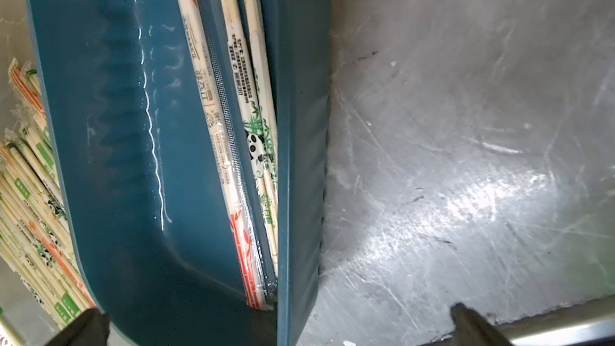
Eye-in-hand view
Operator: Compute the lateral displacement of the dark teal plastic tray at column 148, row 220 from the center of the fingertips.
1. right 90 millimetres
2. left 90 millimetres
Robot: 2.
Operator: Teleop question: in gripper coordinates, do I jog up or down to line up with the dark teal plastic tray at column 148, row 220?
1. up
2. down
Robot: 2.
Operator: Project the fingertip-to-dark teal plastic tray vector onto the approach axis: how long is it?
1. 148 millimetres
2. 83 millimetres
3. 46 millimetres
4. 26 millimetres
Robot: 1.
